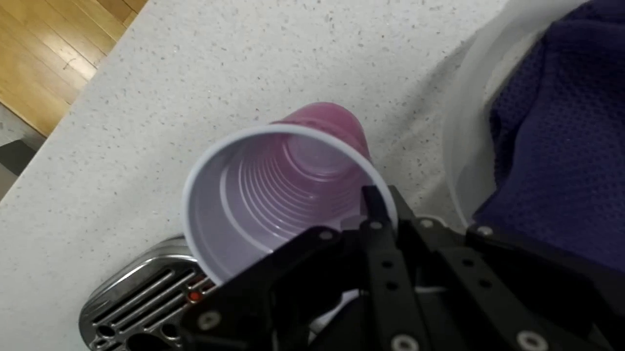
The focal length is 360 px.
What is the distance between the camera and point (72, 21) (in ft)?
3.61

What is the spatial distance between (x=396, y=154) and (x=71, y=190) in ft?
0.95

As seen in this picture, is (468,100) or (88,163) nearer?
(468,100)

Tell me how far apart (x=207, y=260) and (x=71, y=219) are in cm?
24.8

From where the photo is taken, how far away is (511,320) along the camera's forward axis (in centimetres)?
7.4

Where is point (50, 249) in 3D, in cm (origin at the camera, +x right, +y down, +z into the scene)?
(-26.4, 7.4, 35.8)

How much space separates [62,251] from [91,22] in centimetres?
101.4

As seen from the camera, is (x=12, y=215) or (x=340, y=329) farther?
(x=12, y=215)

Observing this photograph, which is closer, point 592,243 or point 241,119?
point 592,243

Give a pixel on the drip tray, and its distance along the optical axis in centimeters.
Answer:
[139,292], 33.2 centimeters

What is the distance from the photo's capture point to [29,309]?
401 millimetres

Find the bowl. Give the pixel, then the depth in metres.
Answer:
(467, 126), 0.274 metres

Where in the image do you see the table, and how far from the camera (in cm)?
(171, 87), 27.9 cm

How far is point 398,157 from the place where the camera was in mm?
291

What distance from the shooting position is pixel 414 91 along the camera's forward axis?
10.51 inches

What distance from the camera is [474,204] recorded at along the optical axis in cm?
29.6

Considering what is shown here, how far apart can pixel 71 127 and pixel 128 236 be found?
11.2 centimetres

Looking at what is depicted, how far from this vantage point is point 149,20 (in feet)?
0.85

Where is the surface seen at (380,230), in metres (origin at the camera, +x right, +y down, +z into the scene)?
(0.023, 0.019, 0.124)

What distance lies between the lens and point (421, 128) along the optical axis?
27.9 centimetres
